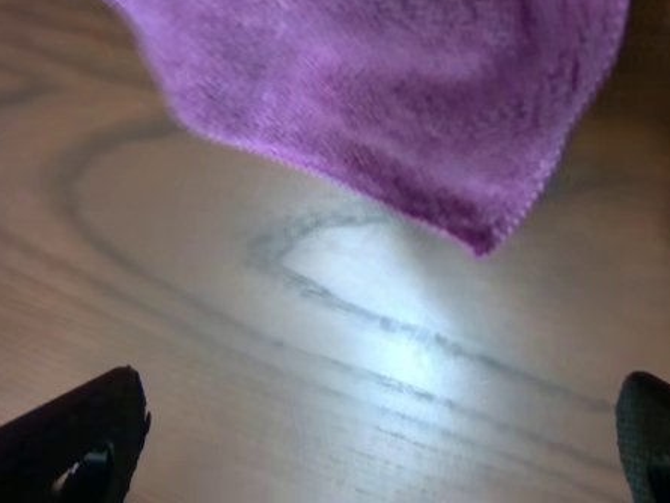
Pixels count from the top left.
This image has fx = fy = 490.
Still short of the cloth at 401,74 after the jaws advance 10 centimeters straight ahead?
no
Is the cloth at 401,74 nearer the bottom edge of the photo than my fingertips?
no
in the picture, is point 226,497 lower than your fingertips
yes
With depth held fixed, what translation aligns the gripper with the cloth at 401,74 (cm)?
0.6 centimeters to the right / 5.6 centimeters up
